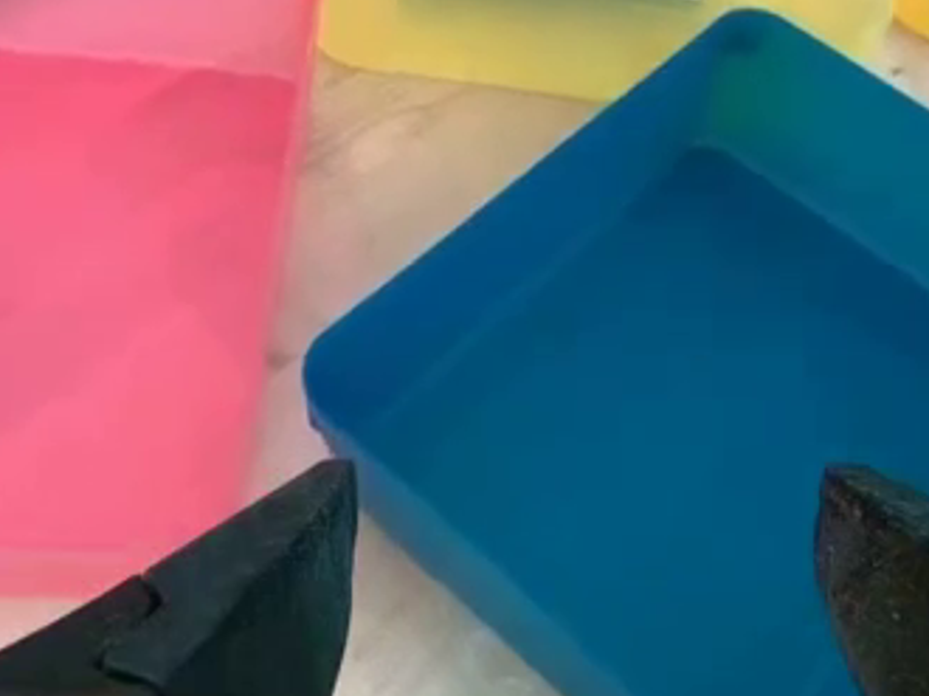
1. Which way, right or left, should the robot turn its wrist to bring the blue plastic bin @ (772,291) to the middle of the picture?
right
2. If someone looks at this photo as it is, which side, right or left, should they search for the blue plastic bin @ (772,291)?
right
